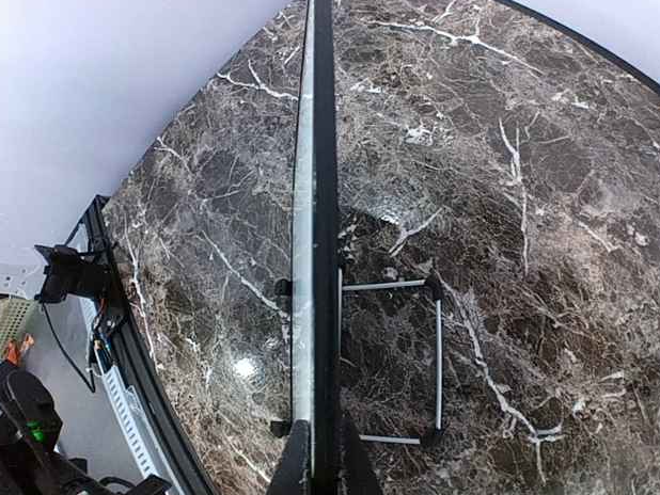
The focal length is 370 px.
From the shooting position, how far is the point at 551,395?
0.263m

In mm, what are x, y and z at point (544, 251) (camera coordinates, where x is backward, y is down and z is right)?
(-300, 3, 199)

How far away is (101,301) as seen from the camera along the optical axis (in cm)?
53.0

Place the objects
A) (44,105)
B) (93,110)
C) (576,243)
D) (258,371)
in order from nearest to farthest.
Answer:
(576,243) → (258,371) → (44,105) → (93,110)

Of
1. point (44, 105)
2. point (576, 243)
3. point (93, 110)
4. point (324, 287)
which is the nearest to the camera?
point (324, 287)

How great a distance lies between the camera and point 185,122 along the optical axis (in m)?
0.581

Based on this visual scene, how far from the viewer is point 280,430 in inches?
13.85

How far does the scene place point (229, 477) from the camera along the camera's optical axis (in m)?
0.364

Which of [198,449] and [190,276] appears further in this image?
[190,276]

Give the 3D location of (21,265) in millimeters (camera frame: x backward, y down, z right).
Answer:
(-369, 23, -413)

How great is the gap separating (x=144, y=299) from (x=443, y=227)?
1.413 feet

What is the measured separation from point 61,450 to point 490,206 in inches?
33.13

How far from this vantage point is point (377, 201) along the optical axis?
1.268 feet

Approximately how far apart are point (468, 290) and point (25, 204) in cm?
78.0

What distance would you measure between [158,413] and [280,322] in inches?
9.25

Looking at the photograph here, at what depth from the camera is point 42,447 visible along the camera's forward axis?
0.179 m

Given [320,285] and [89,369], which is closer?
[320,285]

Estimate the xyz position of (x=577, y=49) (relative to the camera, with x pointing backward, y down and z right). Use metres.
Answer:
(-0.328, -0.239, 0.300)

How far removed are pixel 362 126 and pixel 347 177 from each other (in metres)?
0.070

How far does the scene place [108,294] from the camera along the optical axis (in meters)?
0.532

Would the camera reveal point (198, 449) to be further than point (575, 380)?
Yes

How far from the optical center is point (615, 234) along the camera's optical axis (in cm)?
27.2

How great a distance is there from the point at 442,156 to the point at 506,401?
252mm
